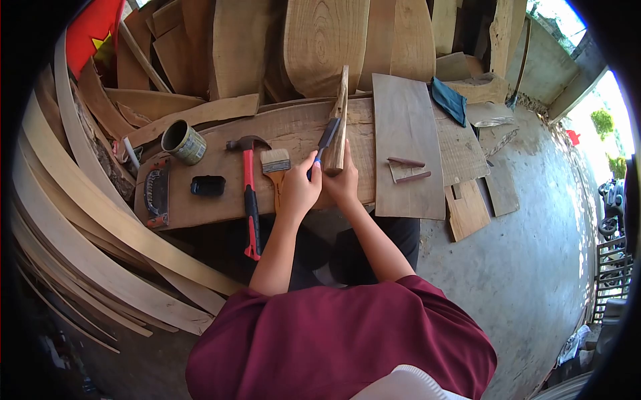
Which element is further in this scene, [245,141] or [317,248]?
[317,248]

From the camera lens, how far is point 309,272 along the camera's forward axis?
2.109 ft

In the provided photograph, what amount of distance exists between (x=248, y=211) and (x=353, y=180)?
0.867 ft

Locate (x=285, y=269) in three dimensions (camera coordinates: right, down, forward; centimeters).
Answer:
(-7.7, 12.4, 38.5)

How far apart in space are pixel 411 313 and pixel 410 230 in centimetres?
36.8

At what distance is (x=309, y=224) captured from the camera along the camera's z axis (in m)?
0.76

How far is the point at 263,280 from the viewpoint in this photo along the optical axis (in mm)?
367

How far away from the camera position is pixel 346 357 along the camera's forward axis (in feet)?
0.57

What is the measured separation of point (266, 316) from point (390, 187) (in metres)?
0.41

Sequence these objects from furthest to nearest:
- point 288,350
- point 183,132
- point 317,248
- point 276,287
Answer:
point 317,248 → point 183,132 → point 276,287 → point 288,350

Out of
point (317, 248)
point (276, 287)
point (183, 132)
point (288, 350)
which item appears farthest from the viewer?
point (317, 248)

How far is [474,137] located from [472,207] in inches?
15.39

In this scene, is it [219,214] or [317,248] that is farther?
[317,248]

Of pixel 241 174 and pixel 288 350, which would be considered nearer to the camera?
pixel 288 350

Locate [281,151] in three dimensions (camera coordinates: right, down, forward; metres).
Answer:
(-0.114, -0.146, 0.522)

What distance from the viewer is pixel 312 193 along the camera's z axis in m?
0.38

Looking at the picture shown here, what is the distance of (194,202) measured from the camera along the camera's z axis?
514mm

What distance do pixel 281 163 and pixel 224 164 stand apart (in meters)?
0.18

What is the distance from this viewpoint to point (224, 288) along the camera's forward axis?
628 mm

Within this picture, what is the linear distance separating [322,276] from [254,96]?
0.62m

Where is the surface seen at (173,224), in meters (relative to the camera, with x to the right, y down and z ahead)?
(-0.455, 0.055, 0.495)

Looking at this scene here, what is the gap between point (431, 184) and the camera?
500 mm

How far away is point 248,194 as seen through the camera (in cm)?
49.1
